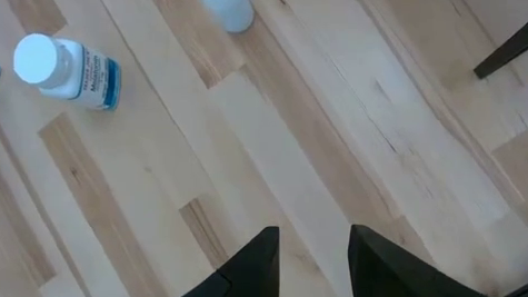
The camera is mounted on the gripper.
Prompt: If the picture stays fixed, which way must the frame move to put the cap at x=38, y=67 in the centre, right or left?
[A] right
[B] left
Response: B

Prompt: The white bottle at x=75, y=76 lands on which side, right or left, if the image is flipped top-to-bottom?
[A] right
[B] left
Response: B

